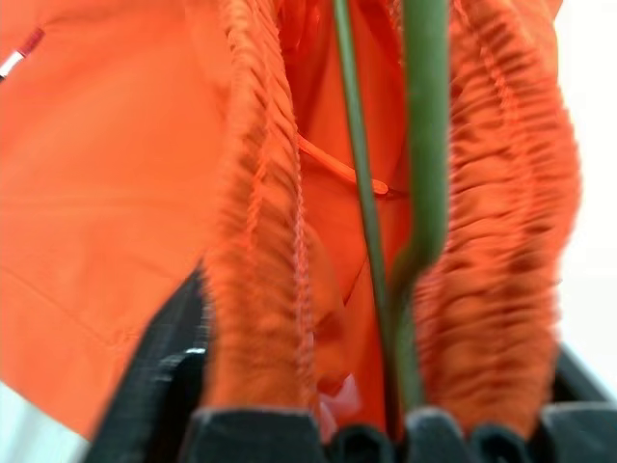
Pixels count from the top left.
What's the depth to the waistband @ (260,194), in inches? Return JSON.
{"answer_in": 2.7}

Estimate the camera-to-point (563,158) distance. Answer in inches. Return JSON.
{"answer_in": 2.8}

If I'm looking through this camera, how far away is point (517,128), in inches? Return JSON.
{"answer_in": 2.8}

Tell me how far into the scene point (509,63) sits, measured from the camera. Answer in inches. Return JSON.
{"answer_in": 2.9}

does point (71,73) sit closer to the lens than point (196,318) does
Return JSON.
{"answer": false}

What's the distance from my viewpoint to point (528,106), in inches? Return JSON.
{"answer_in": 2.8}

